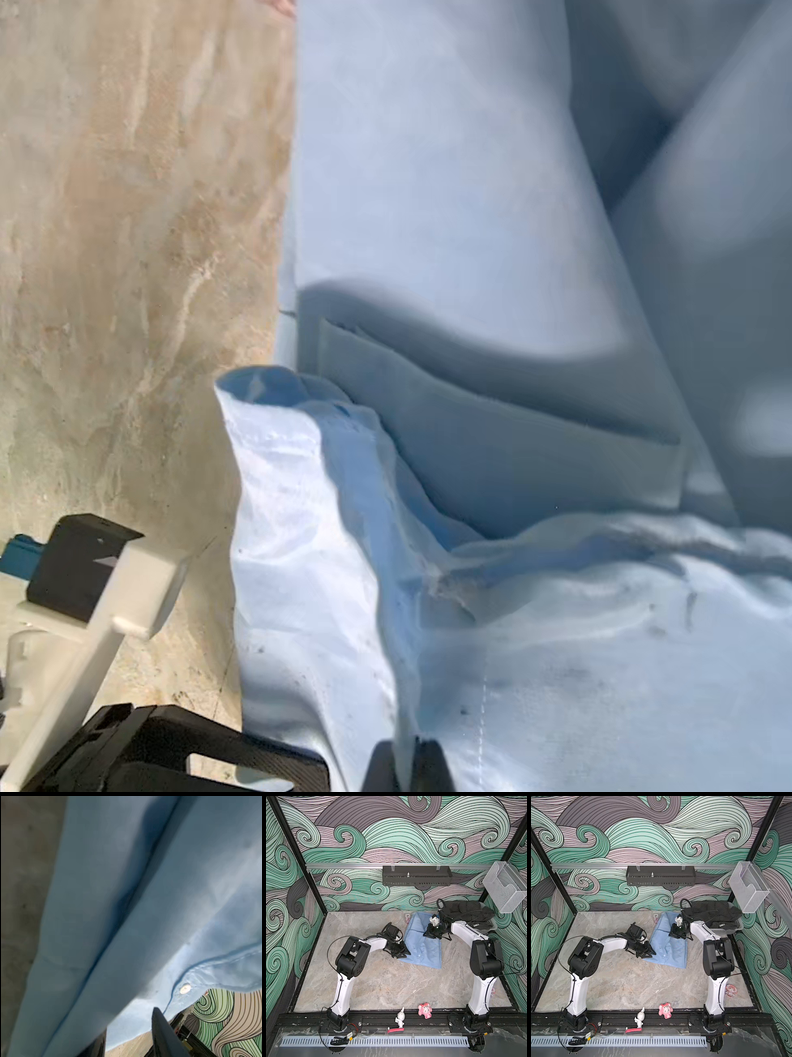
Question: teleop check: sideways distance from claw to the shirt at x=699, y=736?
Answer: Right: 0.065 m

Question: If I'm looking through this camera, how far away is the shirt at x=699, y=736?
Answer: 0.118 m

